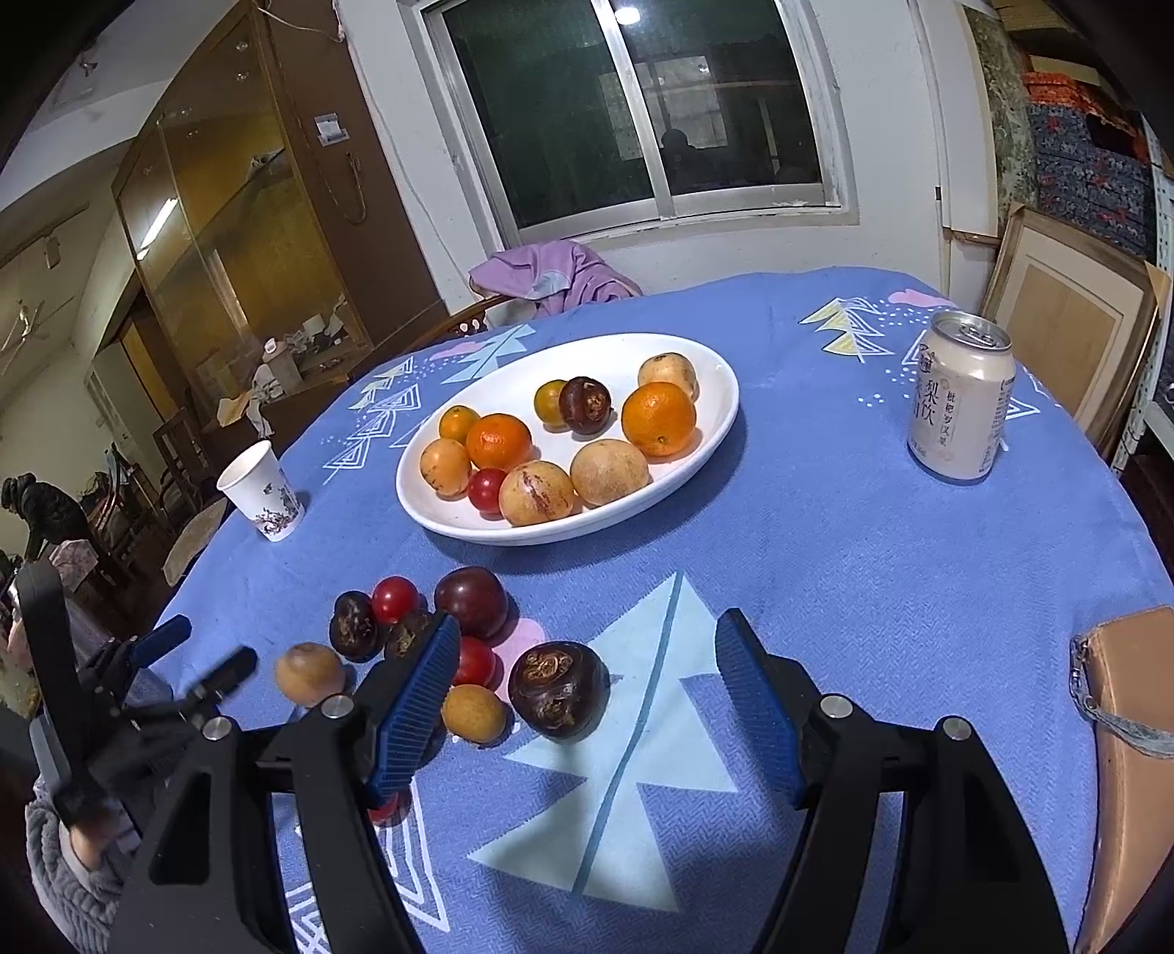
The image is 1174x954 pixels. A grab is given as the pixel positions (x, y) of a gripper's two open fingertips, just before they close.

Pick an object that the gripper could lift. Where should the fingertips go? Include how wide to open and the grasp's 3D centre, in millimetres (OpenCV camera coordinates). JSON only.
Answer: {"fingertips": [[506, 735], [619, 648]], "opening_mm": 66, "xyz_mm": [-12, 86, 190]}

